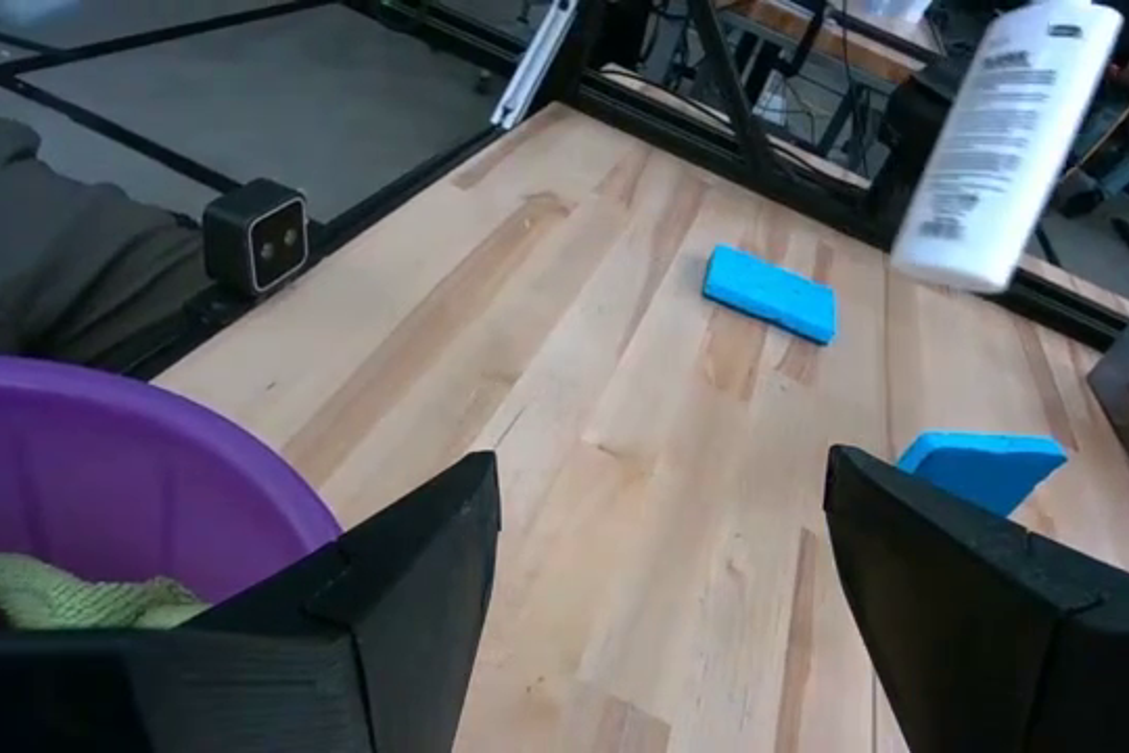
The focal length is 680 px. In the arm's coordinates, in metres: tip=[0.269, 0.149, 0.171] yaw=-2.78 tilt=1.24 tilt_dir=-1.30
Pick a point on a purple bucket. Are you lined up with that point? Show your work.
Purple bucket: pixel (109, 482)
Where the gripper would land if it went straight down: below the picture
Gap right in the picture ≈ -0.113 m
Gap up in the picture ≈ 0.031 m
Picture right, in the arm's axes = (cos(yaw), sin(yaw)) = (cos(-2.78), sin(-2.78)) = (-0.935, -0.354)
Picture up, in the arm's axes = (-sin(yaw), cos(yaw)) = (0.354, -0.935)
Move = gap right · picture right + gap up · picture up = -0.113 · (-0.935, -0.354) + 0.031 · (0.354, -0.935) = (0.117, 0.011) m
Target = tip + move = (0.269, 0.149) + (0.117, 0.011) = (0.386, 0.160) m
Length of the move = √(0.117² + 0.011²) = 0.118 m
Lined up (within 0.02 m)? 0.118 ≥ 0.02, so no
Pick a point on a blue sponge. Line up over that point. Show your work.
Blue sponge: pixel (766, 291)
Where the gripper would land if it went straight down: below the picture
Gap right in the picture ≈ 0.154 m
Gap up in the picture ≈ 0.364 m
Picture right, in the arm's axes = (cos(yaw), sin(yaw)) = (cos(-2.78), sin(-2.78)) = (-0.935, -0.354)
Picture up, in the arm's axes = (-sin(yaw), cos(yaw)) = (0.354, -0.935)
Move = gap right · picture right + gap up · picture up = 0.154 · (-0.935, -0.354) + 0.364 · (0.354, -0.935) = (-0.015, -0.395) m
Target = tip + move = (0.269, 0.149) + (-0.015, -0.395) = (0.254, -0.246) m
Length of the move = √((-0.015)² + (-0.395)²) = 0.395 m
Lined up before the move (within 0.02 m)? 0.395 ≥ 0.02, so no
